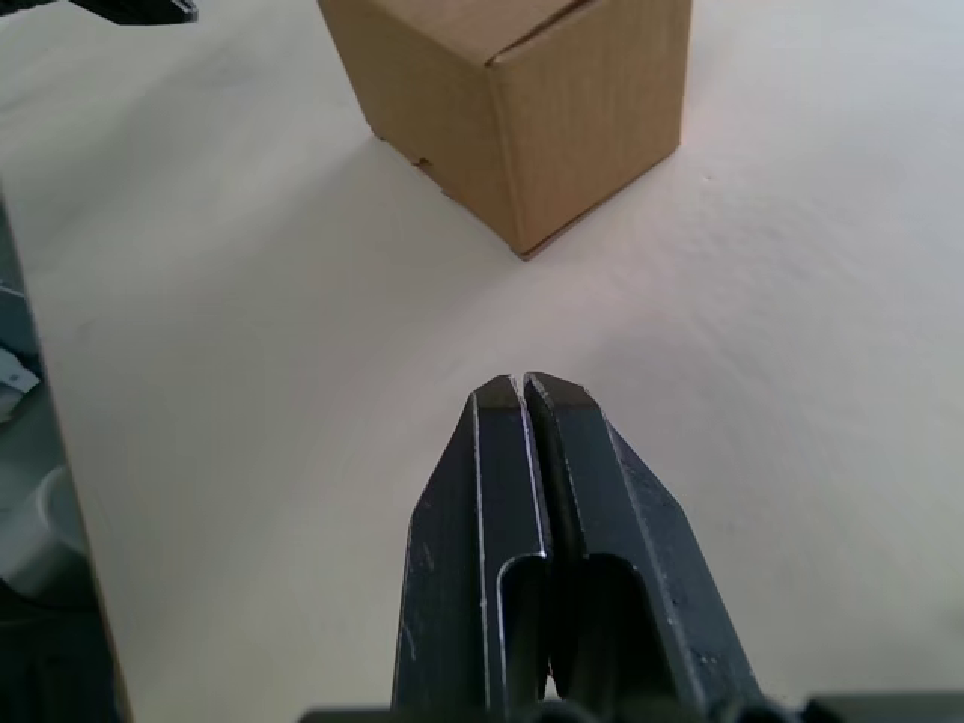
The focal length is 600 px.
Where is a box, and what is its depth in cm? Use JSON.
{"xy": [533, 106], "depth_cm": 14.5}
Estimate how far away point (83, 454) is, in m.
0.183
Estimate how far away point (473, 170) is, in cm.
17.2
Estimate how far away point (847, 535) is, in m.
0.116
